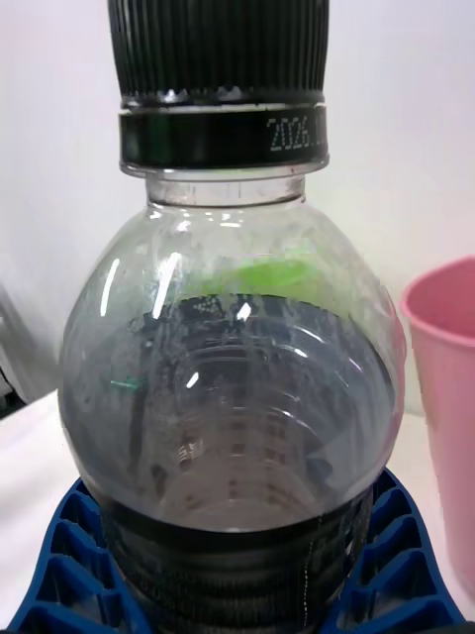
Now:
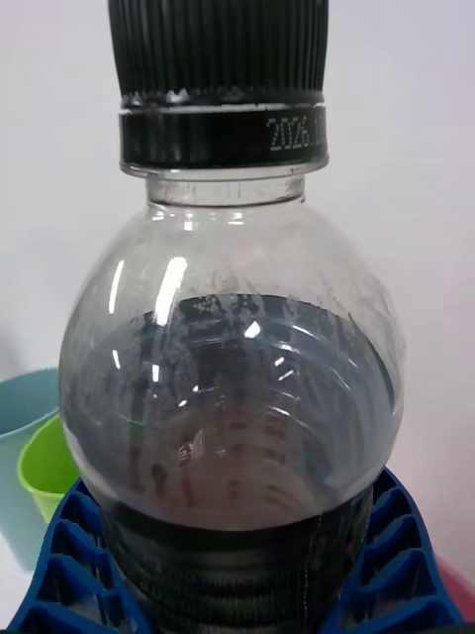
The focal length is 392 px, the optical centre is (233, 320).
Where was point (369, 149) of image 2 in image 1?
out of view
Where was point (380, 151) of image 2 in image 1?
out of view
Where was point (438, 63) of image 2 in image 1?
out of view
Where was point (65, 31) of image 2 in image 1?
out of view
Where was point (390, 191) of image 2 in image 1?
out of view
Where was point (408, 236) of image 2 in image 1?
out of view
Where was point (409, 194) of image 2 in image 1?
out of view
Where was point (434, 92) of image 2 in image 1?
out of view
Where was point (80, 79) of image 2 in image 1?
out of view
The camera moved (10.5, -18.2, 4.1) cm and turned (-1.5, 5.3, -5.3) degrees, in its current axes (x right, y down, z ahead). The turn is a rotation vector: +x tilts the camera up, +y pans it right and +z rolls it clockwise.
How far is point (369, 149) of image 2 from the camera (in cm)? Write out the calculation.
In image 1: out of view, so can't triangulate
Depth ≈ 32.0 cm
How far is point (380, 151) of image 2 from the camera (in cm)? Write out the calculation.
In image 1: out of view, so can't triangulate
Depth ≈ 31.6 cm
